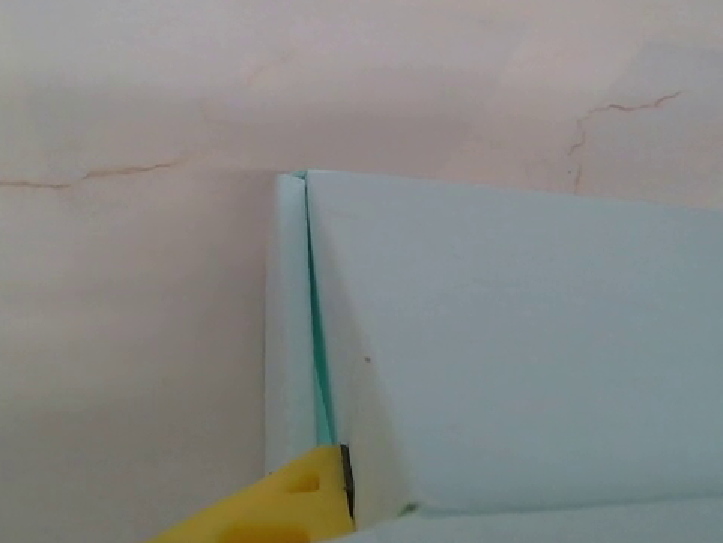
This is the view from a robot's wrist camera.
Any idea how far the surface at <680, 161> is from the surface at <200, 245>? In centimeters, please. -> 20 cm
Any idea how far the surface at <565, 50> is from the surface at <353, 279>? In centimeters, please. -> 21 cm
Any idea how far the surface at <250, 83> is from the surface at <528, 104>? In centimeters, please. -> 11 cm
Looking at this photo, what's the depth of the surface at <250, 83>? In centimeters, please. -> 20 cm
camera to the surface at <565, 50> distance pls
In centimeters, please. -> 27 cm
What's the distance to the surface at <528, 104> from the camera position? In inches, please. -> 9 in
